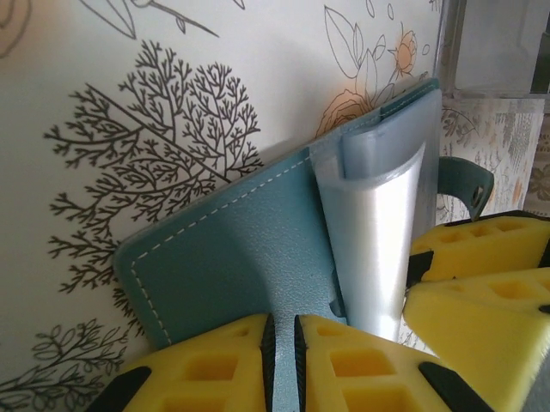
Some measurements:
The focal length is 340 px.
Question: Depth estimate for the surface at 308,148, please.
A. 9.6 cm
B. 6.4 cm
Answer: A. 9.6 cm

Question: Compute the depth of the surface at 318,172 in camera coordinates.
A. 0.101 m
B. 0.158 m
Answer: A. 0.101 m

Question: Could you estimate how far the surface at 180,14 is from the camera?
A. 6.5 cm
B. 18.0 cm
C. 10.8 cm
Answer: A. 6.5 cm

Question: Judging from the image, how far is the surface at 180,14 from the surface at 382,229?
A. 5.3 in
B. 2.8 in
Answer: B. 2.8 in

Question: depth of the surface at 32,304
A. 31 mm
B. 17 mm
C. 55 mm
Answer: C. 55 mm

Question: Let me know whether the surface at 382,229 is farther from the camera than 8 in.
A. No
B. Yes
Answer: A. No

